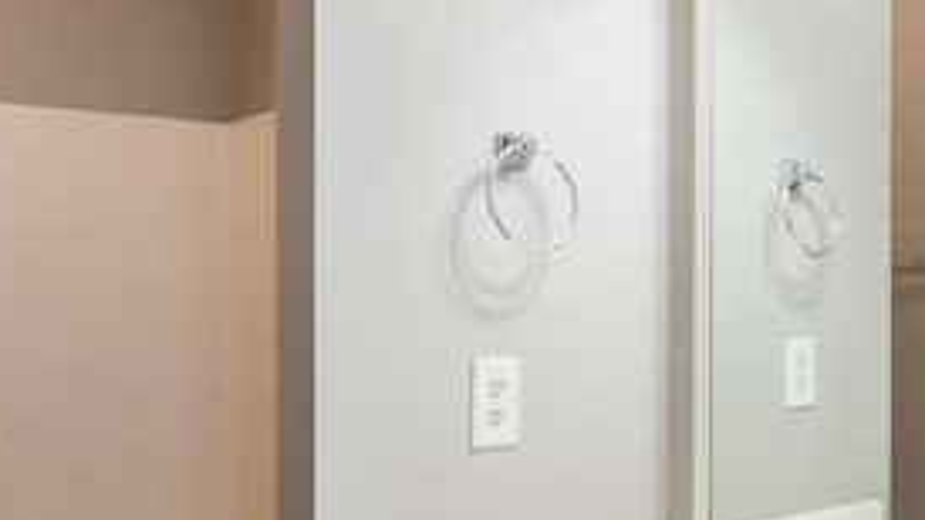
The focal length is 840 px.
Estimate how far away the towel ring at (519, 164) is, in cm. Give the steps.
Edges: (532, 136), (533, 254)
Real span ≈ 17.2 cm
Span in pixels = sqrt((533 - 532)^2 + (254 - 136)^2) = 118 px
Distance from the camera = focal length * real span / span in pixels = 840 * 17.2 / 118 = 122.4 cm
